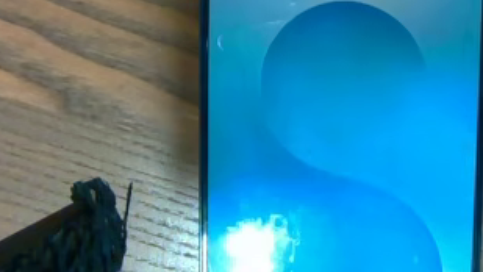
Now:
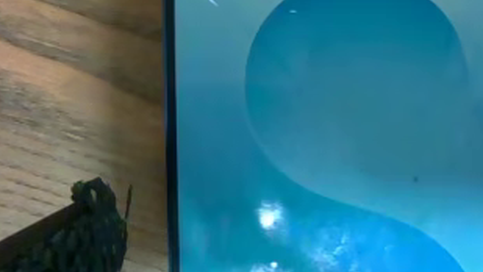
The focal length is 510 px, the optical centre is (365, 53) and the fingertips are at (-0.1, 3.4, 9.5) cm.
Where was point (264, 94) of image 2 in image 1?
[275, 91]
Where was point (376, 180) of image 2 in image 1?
[358, 156]
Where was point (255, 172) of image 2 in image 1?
[269, 153]
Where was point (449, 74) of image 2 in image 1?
[411, 74]
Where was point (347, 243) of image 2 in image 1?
[337, 205]
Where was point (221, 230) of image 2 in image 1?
[241, 197]
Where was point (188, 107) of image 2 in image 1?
[218, 101]
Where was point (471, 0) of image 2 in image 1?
[426, 20]
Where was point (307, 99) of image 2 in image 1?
[306, 94]
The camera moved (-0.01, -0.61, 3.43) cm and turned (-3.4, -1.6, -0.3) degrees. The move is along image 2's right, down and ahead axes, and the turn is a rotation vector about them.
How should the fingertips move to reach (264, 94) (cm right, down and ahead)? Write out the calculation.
Match in image 1: (275, 91)
Lens distortion: small
With the camera's turn undone = (275, 91) rotated by (3.4, 1.6, 0.3) degrees = (290, 60)
Parallax in y = 60 - 94 = -34 px
Pixels from centre = 60 - 53 = 7 px
Depth = (focal length * move down - pixels from centre * move ahead) / parallax = (510 * (-0.61) - 7 * 3.43) / (-34) = (-311.1 - 24.01) / (-34) = -335.11 / (-34) = 9.9 cm
Right of the camera = (x - centre x) * depth / focal length = (264 - 365) * 9.9 / 510 = -2.0 cm
Down from the camera = (y - centre y) * depth / focal length = (94 - 53) * 9.9 / 510 = 0.8 cm
Offset = (right, down, depth) - fingertips = (-2.0, 0.8, 9.9) - (-0.1, 3.4, 9.5) = (-1.9, -2.6, 0.4) cm
Is that point where the fingertips would close? no
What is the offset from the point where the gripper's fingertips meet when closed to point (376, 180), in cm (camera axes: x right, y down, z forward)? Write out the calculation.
Match in image 1: (358, 156)
Lens distortion: small
With the camera's turn undone = (358, 156) rotated by (3.4, 1.6, 0.3) degrees = (372, 125)
Parallax in y = 125 - 180 = -55 px
Pixels from centre = 125 - 53 = 72 px
Depth = (focal length * move down - pixels from centre * move ahead) / parallax = (510 * (-0.61) - 72 * 3.43) / (-55) = (-311.1 - 246.96) / (-55) = -558.06 / (-55) = 10.1 cm
Right of the camera = (x - centre x) * depth / focal length = (376 - 365) * 10.1 / 510 = 0.2 cm
Down from the camera = (y - centre y) * depth / focal length = (180 - 53) * 10.1 / 510 = 2.5 cm
Offset = (right, down, depth) - fingertips = (0.2, 2.5, 10.1) - (-0.1, 3.4, 9.5) = (0.3, -0.9, 0.6) cm
Is that point where the fingertips would close? maybe
